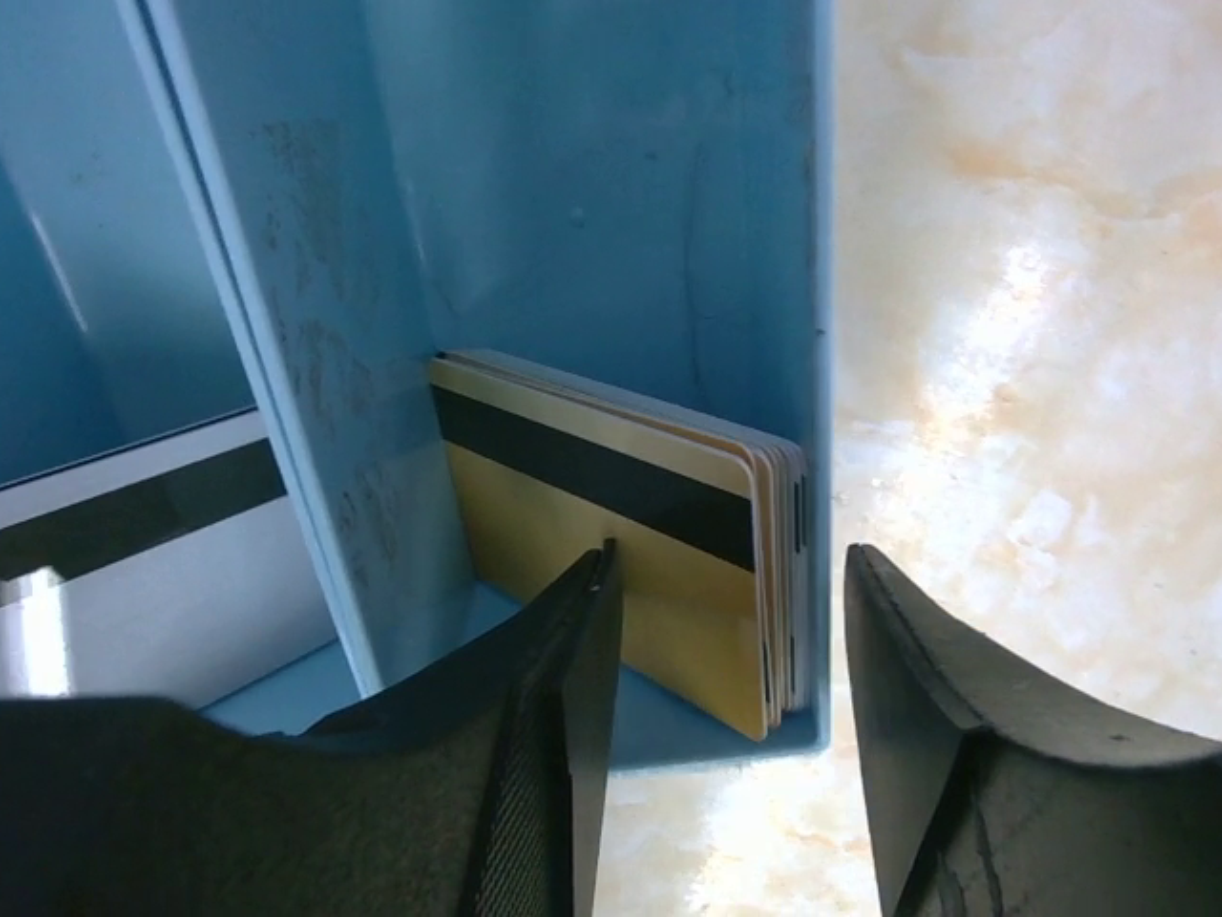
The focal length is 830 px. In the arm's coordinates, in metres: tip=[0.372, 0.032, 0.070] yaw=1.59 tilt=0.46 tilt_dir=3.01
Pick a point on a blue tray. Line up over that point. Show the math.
Blue tray: pixel (293, 287)
Going straight down, the gripper lands at: (733, 565)
Offset right in the image ≈ -0.064 m
Offset up in the image ≈ 0.053 m
Image right, in the arm's axes = (cos(yaw), sin(yaw)) = (cos(1.59), sin(1.59)) = (-0.019, 1.000)
Image up, in the arm's axes = (-sin(yaw), cos(yaw)) = (-1.000, -0.019)
Move = offset right × image right + offset up × image up = -0.064 × (-0.019, 1.000) + 0.053 × (-1.000, -0.019) = (-0.052, -0.065) m
Target = tip + move = (0.372, 0.032) + (-0.052, -0.065) = (0.320, -0.033) m
Distance to move = √((-0.052)² + (-0.065)²) = 0.083 m
Lined up before the move (within 0.02 m)? 0.083 ≥ 0.02, so no
